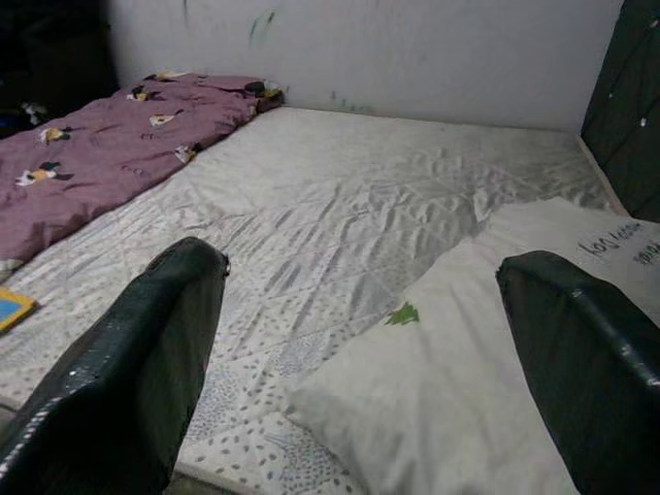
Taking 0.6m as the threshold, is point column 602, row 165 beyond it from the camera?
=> yep
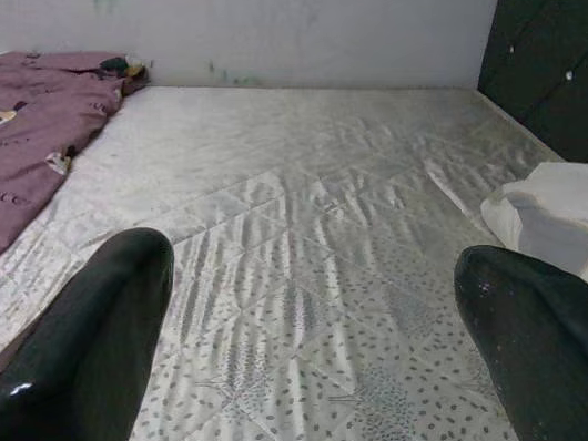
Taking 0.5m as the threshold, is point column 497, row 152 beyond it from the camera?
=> yep
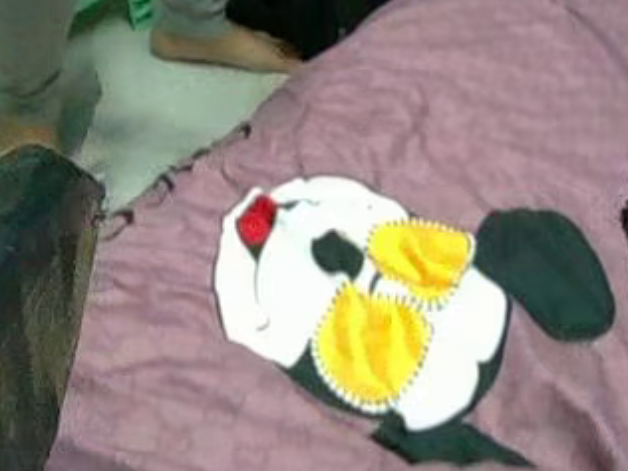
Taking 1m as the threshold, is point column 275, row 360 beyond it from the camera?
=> nope
